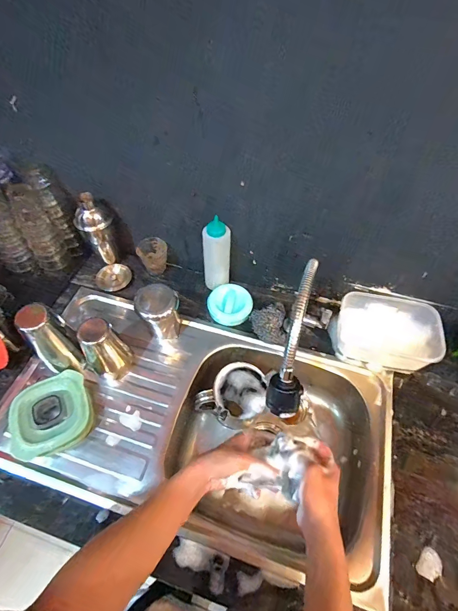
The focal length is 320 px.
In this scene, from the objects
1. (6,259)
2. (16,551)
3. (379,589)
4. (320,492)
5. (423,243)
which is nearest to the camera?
(320,492)

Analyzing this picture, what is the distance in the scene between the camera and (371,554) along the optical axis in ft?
1.699

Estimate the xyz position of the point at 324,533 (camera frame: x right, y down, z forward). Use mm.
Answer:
(119, 284, 402)

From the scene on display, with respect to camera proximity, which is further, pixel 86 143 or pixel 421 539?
pixel 86 143

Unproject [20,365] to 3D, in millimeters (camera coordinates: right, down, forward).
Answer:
(-442, 128, 684)

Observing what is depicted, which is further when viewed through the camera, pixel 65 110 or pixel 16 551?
pixel 16 551

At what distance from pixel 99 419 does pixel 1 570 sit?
3.667 feet

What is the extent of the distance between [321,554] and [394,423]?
1.095 feet

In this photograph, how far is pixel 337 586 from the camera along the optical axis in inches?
14.58

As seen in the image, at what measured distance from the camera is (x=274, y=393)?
45.6cm

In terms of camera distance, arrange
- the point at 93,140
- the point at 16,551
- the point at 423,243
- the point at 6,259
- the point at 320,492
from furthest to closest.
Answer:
the point at 16,551
the point at 6,259
the point at 93,140
the point at 423,243
the point at 320,492

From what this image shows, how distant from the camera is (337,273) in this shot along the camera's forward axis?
2.309 feet

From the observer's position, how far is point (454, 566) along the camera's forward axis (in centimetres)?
50.8

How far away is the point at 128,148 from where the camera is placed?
0.683 m

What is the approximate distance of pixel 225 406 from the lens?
0.665m

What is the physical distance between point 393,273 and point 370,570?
0.523m

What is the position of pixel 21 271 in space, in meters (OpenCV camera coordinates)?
(-0.510, -0.083, 0.797)

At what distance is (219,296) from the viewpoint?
2.515 feet

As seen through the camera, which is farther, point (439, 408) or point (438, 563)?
point (439, 408)

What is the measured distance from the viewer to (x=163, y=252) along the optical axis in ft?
2.749

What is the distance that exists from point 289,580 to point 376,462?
0.244 meters

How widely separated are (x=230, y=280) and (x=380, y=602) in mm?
652

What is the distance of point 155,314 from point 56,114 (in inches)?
17.35
